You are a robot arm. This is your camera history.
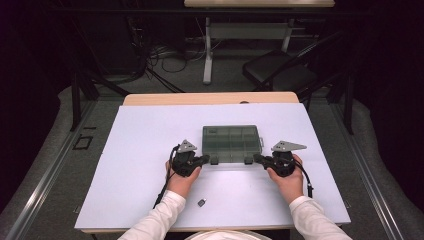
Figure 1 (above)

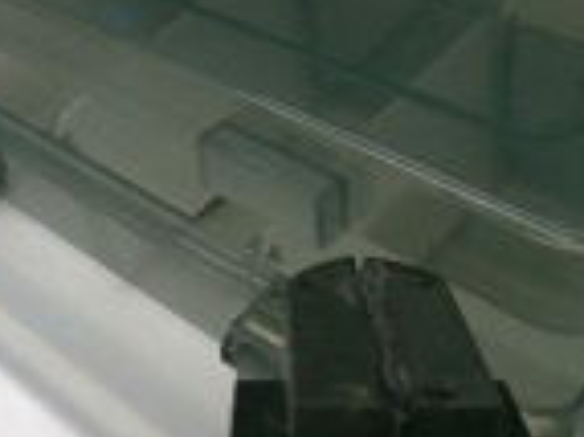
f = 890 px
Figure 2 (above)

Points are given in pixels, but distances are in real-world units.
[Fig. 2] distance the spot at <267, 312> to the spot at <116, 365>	6.1 cm
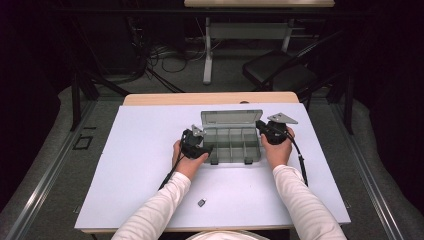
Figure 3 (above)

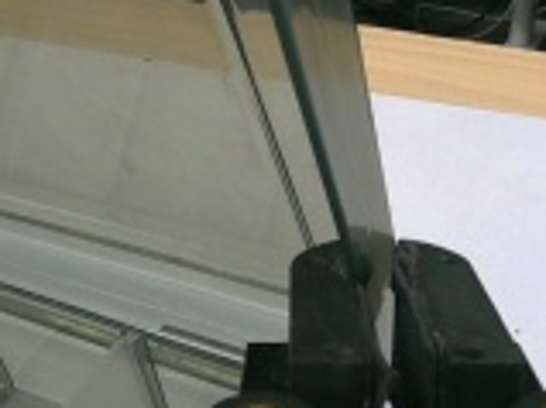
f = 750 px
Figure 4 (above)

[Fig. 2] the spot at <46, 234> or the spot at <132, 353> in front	The spot at <132, 353>
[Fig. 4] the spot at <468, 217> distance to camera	22.5 cm
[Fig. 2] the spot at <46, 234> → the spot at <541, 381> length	13.2 cm
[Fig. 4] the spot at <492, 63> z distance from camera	34.6 cm
